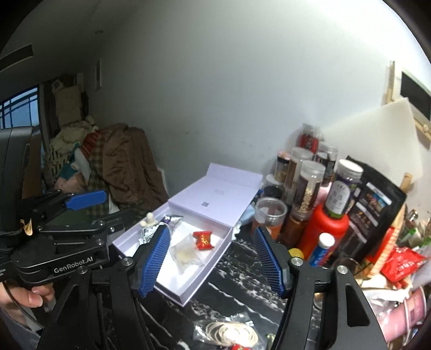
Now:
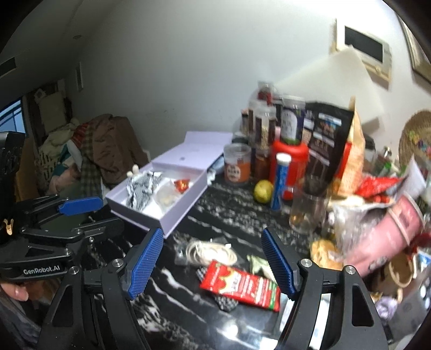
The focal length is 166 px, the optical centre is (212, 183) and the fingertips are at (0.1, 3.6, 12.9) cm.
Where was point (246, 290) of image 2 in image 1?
out of view
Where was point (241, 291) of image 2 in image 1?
out of view
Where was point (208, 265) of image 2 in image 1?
[229, 346]
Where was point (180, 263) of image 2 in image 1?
[199, 338]
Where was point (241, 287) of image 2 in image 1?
out of view
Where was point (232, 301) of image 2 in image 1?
out of view
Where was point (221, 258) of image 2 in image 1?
[243, 340]
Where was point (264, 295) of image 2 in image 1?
out of view
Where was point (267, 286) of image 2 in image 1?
out of view
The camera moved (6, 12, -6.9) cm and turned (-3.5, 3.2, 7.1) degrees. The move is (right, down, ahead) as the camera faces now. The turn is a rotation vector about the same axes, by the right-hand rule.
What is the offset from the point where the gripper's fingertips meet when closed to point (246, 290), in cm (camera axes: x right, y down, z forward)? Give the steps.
Same point in image 1: out of view, so can't triangulate
Estimated depth ≈ 21.2 cm
Right of the camera ≈ 5.2 cm
Down from the camera ≈ 16.4 cm
Offset = (right, down, depth) - fingertips = (5.2, 16.4, 21.2) - (0.1, 3.6, 12.9) = (5.1, 12.8, 8.3) cm
Between the fingers? no
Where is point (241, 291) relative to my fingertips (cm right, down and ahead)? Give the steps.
Same point in image 1: out of view, so can't triangulate
Estimated depth ≈ 21.0 cm
Right of the camera ≈ 4.4 cm
Down from the camera ≈ 16.3 cm
Offset = (right, down, depth) - fingertips = (4.4, 16.3, 21.0) - (0.1, 3.6, 12.9) = (4.3, 12.7, 8.1) cm
Between the fingers? no
